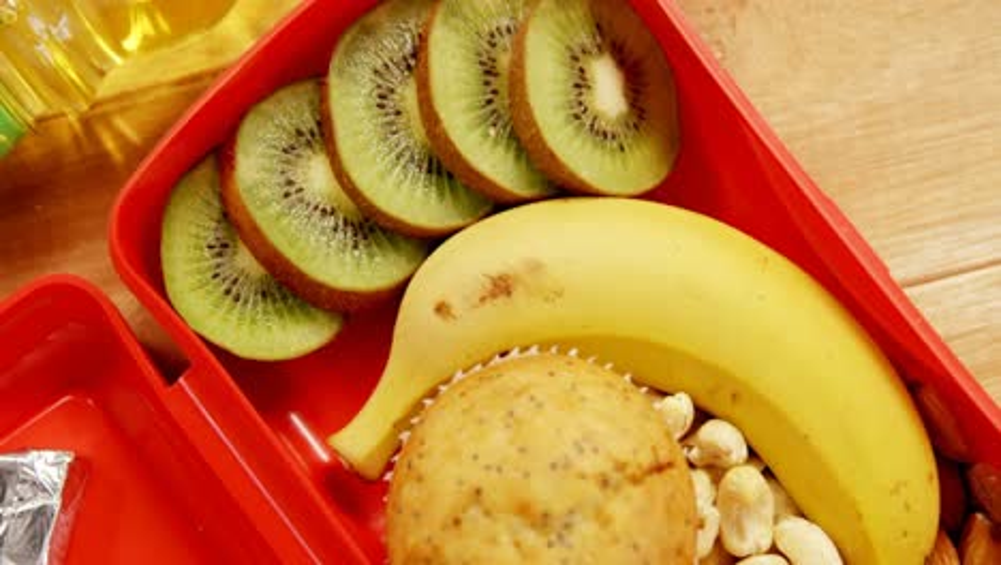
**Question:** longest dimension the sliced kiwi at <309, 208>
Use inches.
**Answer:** 2.0 inches

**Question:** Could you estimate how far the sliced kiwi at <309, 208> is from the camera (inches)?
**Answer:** 17.5 inches

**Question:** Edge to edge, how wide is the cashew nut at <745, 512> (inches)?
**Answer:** 0.5 inches

